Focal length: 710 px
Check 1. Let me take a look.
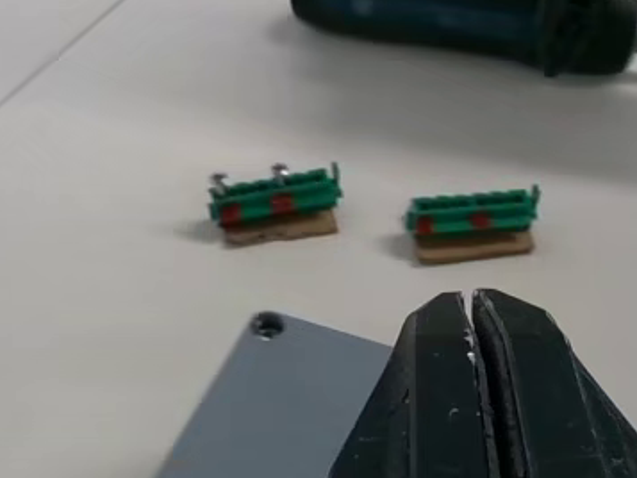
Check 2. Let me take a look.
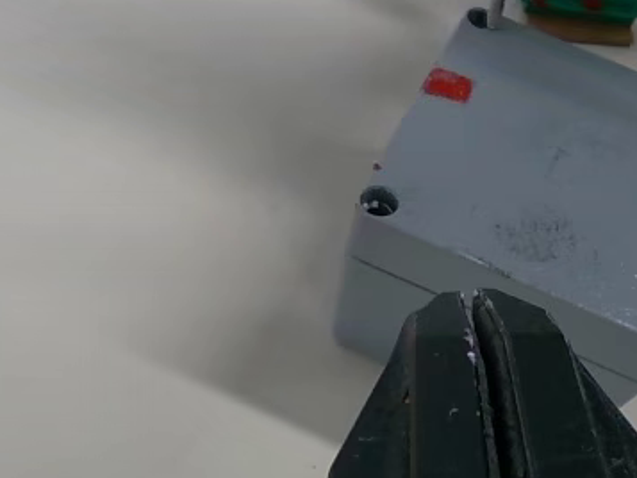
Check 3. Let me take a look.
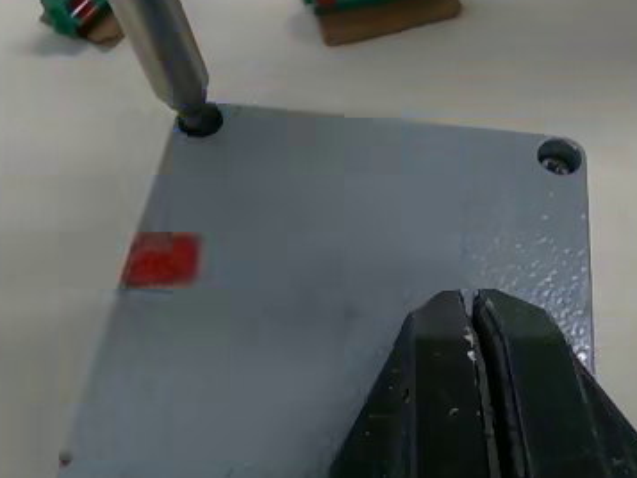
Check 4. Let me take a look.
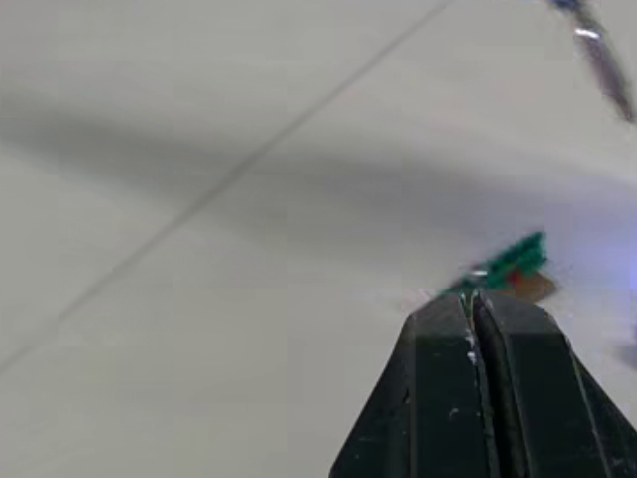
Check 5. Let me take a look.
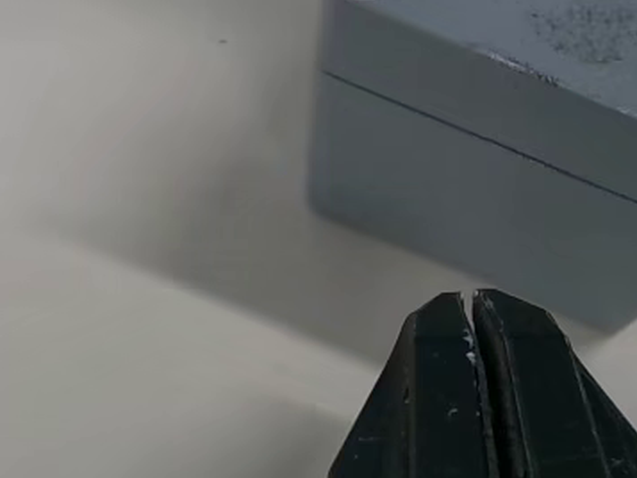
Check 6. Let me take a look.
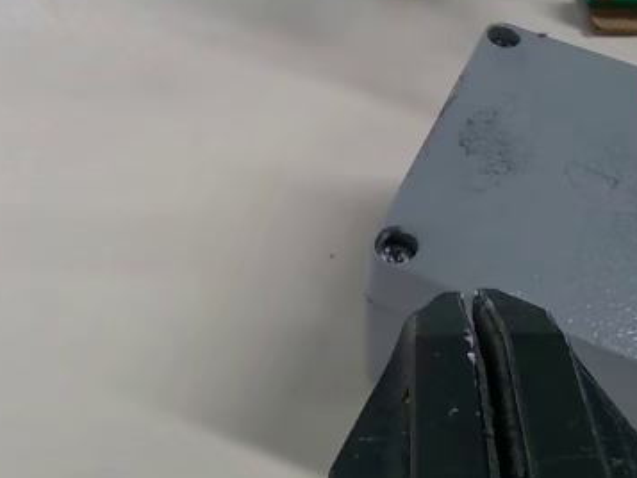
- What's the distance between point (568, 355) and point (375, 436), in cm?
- 2.4cm
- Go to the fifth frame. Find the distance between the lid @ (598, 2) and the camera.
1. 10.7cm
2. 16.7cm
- 1.
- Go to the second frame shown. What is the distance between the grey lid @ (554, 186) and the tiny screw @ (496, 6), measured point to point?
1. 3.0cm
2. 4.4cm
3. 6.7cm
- 2.
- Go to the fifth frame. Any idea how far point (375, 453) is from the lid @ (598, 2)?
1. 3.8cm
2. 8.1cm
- 2.
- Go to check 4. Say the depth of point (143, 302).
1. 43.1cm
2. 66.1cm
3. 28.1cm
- 3.
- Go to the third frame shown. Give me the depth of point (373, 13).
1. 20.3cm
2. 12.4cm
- 1.
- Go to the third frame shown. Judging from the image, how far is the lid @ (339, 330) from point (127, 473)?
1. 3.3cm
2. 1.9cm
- 1.
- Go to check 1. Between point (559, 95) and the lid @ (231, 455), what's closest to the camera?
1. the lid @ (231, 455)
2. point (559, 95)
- 1.
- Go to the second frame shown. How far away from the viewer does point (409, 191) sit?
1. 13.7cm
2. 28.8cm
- 1.
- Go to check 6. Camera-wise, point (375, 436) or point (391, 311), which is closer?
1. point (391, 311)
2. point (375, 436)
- 2.
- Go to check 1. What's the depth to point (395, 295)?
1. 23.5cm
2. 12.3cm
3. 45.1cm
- 1.
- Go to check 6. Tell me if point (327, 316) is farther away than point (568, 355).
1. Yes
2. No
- 1.
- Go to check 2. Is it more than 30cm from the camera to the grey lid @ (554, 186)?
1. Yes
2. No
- 2.
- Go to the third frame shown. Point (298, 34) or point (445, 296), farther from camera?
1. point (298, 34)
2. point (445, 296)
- 1.
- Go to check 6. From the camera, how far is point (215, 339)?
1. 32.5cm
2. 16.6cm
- 2.
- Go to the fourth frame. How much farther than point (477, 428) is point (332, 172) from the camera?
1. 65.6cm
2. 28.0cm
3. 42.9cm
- 2.
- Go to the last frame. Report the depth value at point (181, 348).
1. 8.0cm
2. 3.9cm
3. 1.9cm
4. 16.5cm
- 4.
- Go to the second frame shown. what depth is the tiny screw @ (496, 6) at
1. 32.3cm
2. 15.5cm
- 2.
